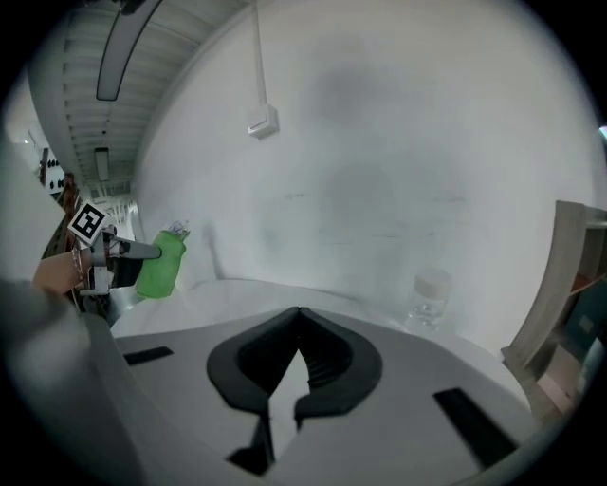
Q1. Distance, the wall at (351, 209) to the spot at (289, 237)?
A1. about 21.3cm

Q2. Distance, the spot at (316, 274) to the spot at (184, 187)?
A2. about 90.5cm

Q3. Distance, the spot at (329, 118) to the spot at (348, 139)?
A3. about 8.4cm

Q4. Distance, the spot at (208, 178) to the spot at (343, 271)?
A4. about 70.3cm

